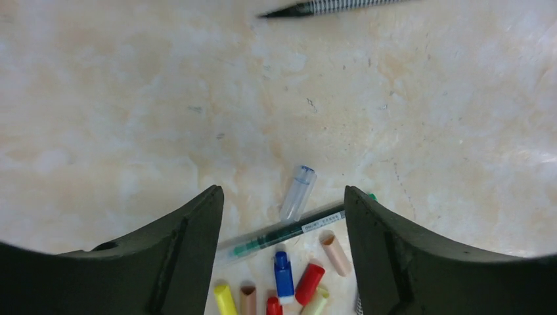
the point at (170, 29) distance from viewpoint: 7 in
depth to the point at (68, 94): 8 in
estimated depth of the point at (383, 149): 8 in
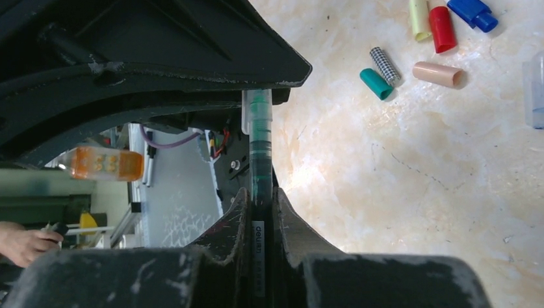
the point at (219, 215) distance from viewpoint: 17 in
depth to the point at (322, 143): 11 in
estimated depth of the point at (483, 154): 7 in
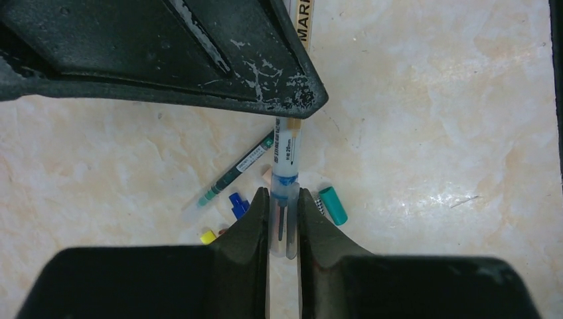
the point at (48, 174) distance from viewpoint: 12 in
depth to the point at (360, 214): 9 in
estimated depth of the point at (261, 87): 4 in
